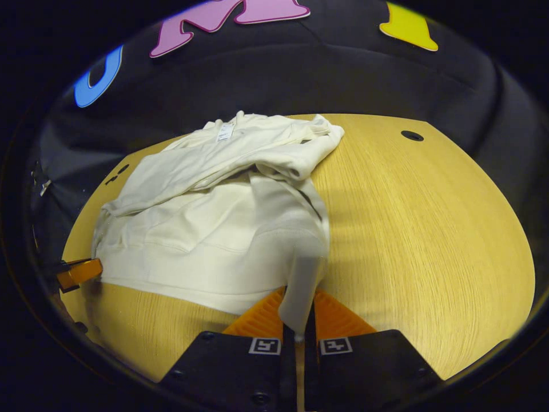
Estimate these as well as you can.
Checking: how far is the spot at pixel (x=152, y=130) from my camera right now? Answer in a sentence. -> Along the camera's viewing axis, the spot at pixel (x=152, y=130) is 18.6 inches out.
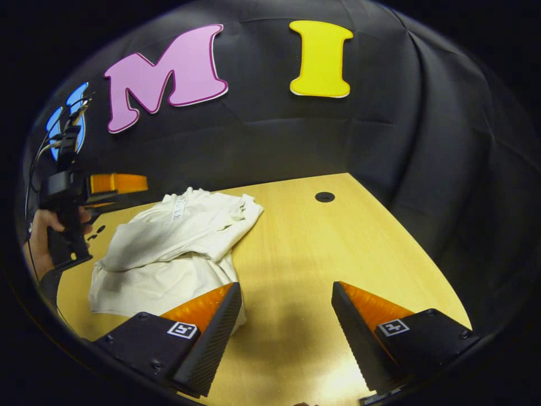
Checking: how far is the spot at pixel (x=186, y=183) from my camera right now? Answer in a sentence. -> Along the camera's viewing axis, the spot at pixel (x=186, y=183) is 22.3 inches out.
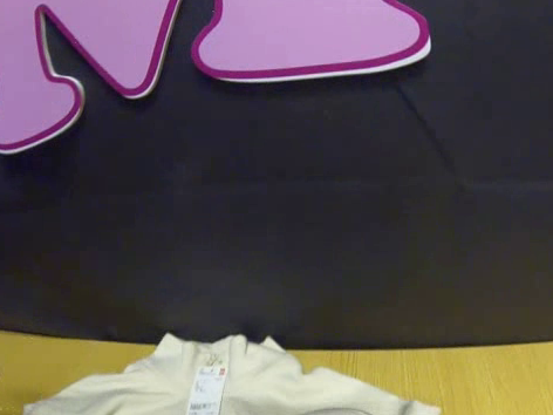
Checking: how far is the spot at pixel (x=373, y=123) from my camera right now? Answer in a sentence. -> Along the camera's viewing axis, the spot at pixel (x=373, y=123) is 10.1 inches out.
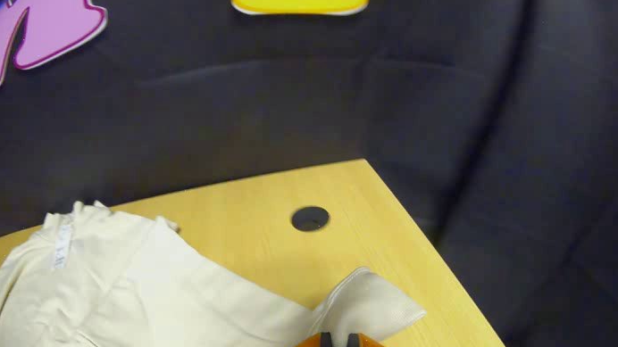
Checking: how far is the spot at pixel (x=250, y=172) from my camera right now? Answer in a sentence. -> Along the camera's viewing axis, the spot at pixel (x=250, y=172) is 19.5 inches out.
